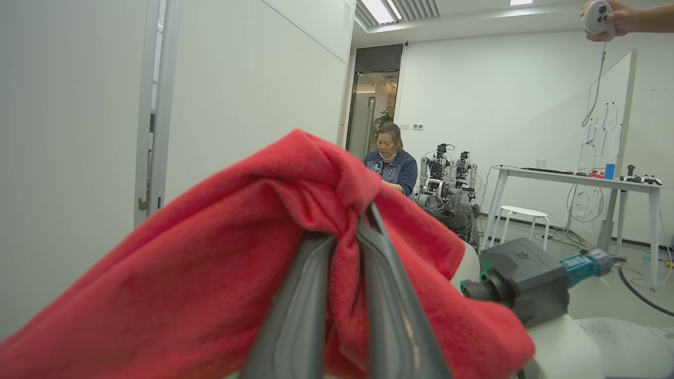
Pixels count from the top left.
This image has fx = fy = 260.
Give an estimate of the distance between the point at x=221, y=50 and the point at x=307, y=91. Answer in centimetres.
approx. 48.2 centimetres
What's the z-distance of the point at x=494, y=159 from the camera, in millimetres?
approx. 3721 millimetres
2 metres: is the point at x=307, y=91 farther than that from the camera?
no
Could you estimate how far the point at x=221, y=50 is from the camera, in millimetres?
approx. 849 millimetres
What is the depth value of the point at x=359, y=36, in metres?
approx. 4.566 metres
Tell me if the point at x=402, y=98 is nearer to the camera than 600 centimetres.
yes
